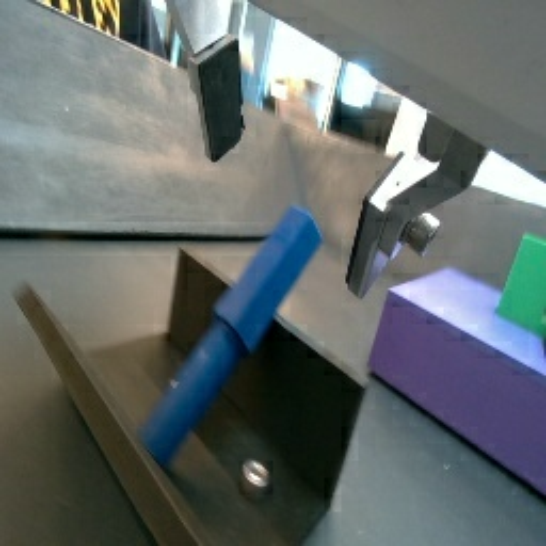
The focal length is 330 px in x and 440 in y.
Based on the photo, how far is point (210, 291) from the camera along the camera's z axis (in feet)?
0.587

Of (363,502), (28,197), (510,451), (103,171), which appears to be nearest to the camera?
(363,502)

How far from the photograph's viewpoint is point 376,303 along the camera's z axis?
0.416 m

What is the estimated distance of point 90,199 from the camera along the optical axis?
31.0 centimetres

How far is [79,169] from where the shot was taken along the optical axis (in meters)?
0.311

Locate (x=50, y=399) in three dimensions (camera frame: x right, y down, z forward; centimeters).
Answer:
(-9.6, 4.2, 14.6)

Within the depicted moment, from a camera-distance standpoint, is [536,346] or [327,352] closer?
[327,352]

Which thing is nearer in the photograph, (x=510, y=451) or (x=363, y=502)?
(x=363, y=502)

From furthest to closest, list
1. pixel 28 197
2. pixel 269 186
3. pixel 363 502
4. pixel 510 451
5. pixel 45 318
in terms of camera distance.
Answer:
1. pixel 269 186
2. pixel 28 197
3. pixel 510 451
4. pixel 363 502
5. pixel 45 318

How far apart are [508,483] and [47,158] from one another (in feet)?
1.284

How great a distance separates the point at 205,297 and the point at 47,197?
7.59 inches

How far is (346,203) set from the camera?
0.585 metres

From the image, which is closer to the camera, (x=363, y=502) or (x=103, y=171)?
(x=363, y=502)

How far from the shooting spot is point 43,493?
11.3 cm

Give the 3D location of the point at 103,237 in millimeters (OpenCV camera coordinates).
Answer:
(-158, -25, 319)

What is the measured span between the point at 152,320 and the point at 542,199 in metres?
0.536

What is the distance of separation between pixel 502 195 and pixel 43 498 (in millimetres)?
549

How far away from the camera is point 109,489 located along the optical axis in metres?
0.121

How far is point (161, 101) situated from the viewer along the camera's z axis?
1.395 ft

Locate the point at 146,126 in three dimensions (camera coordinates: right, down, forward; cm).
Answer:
(-14.3, -12.9, 39.2)

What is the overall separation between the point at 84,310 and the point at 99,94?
0.748ft

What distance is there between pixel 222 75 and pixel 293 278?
74mm

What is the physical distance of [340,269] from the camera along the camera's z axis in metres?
0.505
